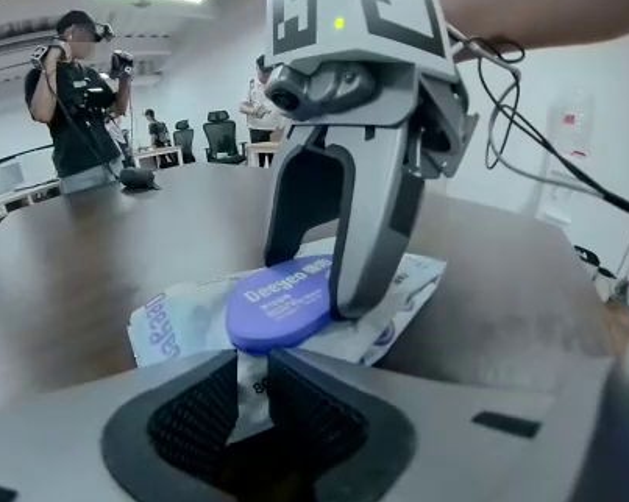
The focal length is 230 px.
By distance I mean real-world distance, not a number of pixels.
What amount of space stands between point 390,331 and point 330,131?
122mm

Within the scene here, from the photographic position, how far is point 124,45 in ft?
7.83

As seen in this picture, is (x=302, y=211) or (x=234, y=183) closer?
(x=302, y=211)

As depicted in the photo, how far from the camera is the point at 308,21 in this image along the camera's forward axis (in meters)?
0.09

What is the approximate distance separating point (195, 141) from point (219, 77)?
4.788ft

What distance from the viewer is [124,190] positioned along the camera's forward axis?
0.49 m

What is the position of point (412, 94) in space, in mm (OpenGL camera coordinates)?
(47, 67, -92)

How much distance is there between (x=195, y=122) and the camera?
369.4cm

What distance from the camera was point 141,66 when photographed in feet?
11.20

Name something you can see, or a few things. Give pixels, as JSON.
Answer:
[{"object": "lid", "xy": [280, 307]}, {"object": "pack", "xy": [250, 381]}]

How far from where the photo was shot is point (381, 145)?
102mm

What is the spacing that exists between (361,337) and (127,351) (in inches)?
5.68

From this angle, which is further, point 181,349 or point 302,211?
point 302,211

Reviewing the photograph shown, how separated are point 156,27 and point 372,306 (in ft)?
17.13

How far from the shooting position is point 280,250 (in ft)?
0.60

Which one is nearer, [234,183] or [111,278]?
[111,278]

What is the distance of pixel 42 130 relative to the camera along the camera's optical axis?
243.3cm

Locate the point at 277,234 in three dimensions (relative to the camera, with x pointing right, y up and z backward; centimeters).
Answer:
(-2.8, 1.2, -17.7)
